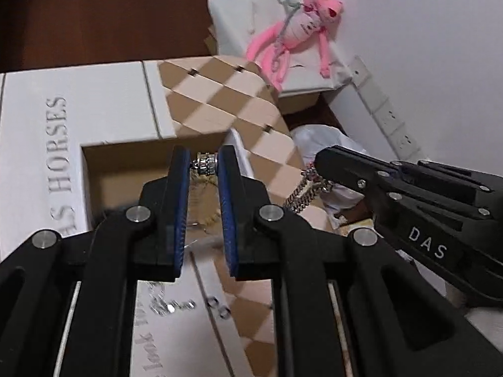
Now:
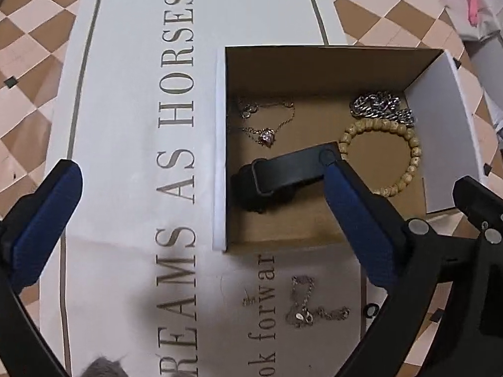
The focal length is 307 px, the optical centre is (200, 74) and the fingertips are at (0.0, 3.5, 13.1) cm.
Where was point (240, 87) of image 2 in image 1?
[97, 168]
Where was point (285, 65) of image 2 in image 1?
[121, 152]
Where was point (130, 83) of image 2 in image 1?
[28, 164]
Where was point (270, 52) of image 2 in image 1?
[108, 147]
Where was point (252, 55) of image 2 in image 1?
[98, 149]
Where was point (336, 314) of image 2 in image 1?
[185, 305]
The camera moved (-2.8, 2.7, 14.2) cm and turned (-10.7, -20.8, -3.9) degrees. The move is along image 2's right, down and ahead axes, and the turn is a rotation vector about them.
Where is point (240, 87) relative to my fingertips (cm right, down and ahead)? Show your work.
Match in image 1: (97, 168)
Lens distortion: too large to triangulate
Depth by eye ≈ 22.8 cm
Right of the camera = (x - centre x) × depth / focal length = (240 - 200) × 22.8 / 307 = 3.0 cm
Down from the camera = (y - centre y) × depth / focal length = (87 - 74) × 22.8 / 307 = 1.0 cm
Offset = (right, down, depth) - fingertips = (3.0, 1.0, 22.8) - (0.0, 3.5, 13.1) = (3.0, -2.5, 9.7) cm
Would the fingertips close on that exact spot? no
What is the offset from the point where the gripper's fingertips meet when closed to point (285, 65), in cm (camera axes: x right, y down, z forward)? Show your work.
Match in image 1: (121, 152)
Lens distortion: too large to triangulate
Depth by eye ≈ 20.2 cm
Right of the camera ≈ 5.8 cm
Down from the camera ≈ -0.6 cm
Offset = (right, down, depth) - fingertips = (5.8, -0.6, 20.2) - (0.0, 3.5, 13.1) = (5.8, -4.1, 7.1) cm
Would the fingertips close on that exact spot? no
